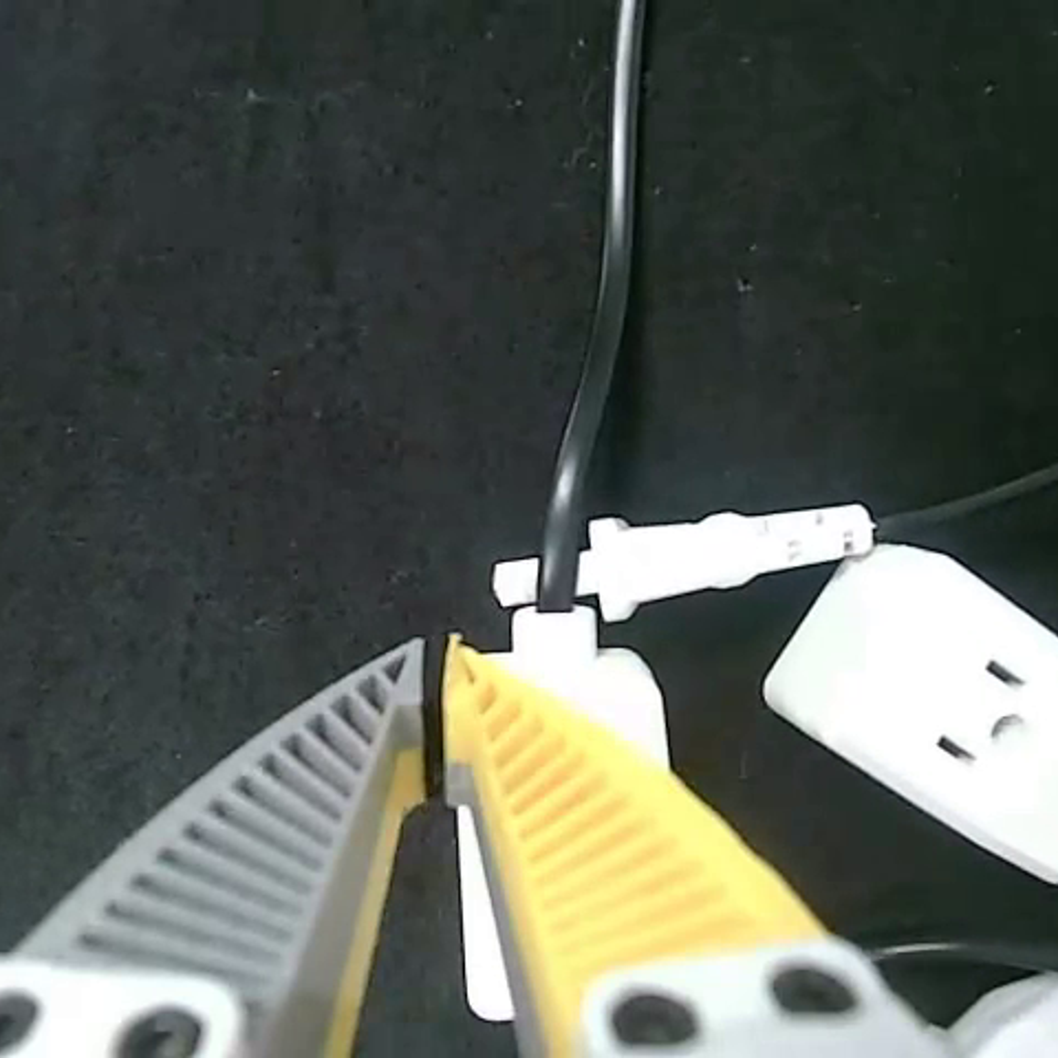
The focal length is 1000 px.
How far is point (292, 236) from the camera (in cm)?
15.8
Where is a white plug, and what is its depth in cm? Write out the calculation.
Position in the image: (913, 671)
Edge pixels: (920, 808), (1041, 627)
Apparent size = sqrt((1041 - 920)^2 + (808 - 627)^2) = 218 px
Physical size: about 2.9 cm
Depth = focal length * physical size / apparent size = 1000 * 2.9 / 218 = 13.3 cm
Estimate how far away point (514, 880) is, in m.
0.09
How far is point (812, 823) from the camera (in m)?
0.15
